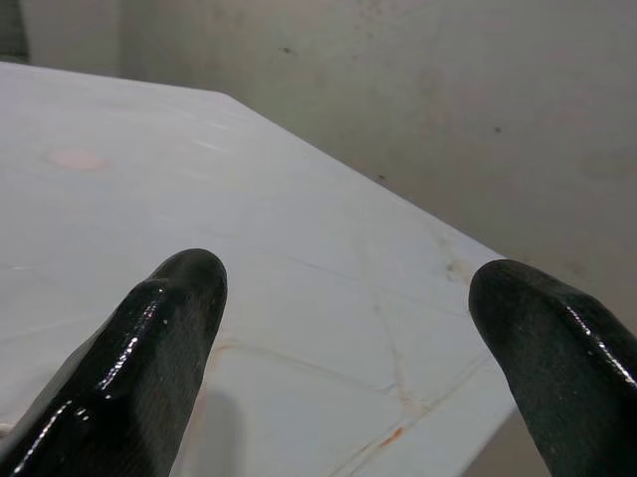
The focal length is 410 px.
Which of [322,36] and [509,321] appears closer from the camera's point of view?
[509,321]

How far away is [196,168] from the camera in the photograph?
0.462 meters

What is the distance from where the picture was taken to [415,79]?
83.3 cm

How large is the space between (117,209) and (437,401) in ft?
0.956

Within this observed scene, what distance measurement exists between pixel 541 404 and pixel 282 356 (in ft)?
0.604

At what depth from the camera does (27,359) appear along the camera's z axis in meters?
0.200

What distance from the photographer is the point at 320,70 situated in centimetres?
95.0

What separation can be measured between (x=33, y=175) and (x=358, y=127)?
67.9 centimetres

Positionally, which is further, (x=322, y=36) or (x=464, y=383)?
(x=322, y=36)

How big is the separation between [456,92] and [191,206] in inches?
25.20

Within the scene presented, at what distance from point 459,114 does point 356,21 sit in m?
0.309

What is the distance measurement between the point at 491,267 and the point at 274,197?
37.2 centimetres

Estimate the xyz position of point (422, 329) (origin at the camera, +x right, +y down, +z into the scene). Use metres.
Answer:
(0.077, 0.069, 0.312)

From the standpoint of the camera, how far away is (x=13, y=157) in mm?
373

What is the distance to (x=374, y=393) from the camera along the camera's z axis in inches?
9.44

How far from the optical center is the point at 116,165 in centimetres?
41.5

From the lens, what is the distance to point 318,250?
0.372 meters

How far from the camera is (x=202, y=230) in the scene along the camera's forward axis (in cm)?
34.8

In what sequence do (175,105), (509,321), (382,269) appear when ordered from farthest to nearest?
(175,105)
(382,269)
(509,321)

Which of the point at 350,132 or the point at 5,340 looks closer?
the point at 5,340

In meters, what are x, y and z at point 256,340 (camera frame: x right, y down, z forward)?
(-0.041, 0.062, 0.250)

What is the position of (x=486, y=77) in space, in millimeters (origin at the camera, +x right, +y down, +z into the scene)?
(326, -325, 800)

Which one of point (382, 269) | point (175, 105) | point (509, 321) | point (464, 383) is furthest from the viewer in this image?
point (175, 105)
